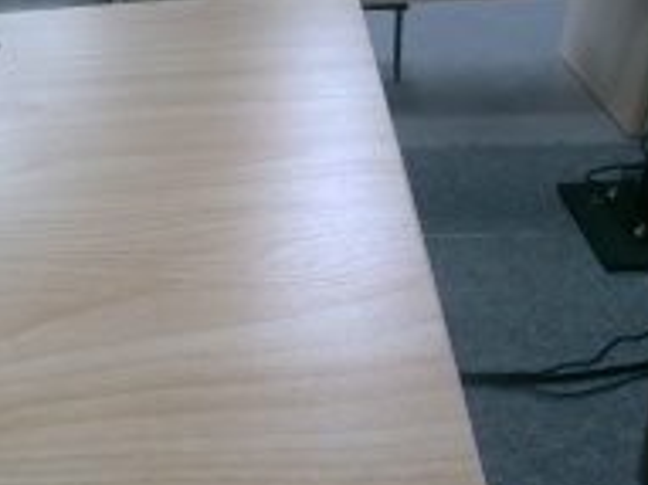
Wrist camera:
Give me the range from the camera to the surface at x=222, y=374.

19.6 cm.

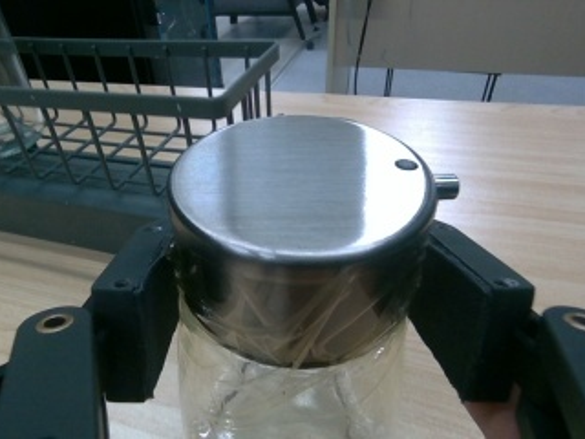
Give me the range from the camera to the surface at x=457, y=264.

7.7 cm.

